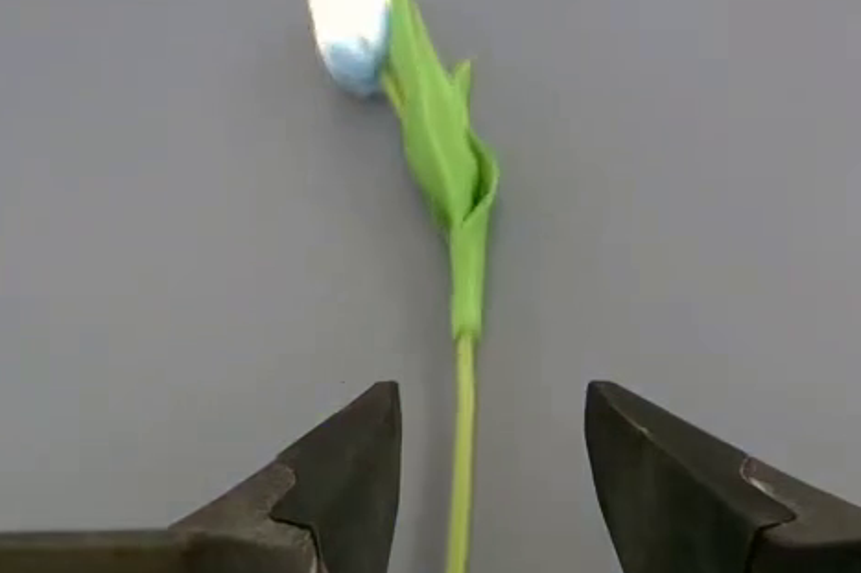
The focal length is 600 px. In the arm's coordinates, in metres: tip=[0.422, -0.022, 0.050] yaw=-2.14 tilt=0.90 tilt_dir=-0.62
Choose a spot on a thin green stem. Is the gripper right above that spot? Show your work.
Thin green stem: pixel (463, 428)
Where the gripper would land: (472, 476)
Error right in the image ~ -0.002 m
Error up in the image ~ 0.012 m
Image right, in the arm's axes = (cos(yaw), sin(yaw)) = (cos(-2.14), sin(-2.14)) = (-0.539, -0.842)
Image up, in the arm's axes = (-sin(yaw), cos(yaw)) = (0.842, -0.539)
Move = error right * image right + error up * image up = -0.002 * (-0.539, -0.842) + 0.012 * (0.842, -0.539) = (0.011, -0.005) m
Goal = tip + move = (0.422, -0.022) + (0.011, -0.005) = (0.433, -0.027) m
Length of the move = sqrt(0.011**2 + (-0.005)**2) = 0.012 m
Lined up (within 0.02 m)? 0.012 < 0.02, so yes
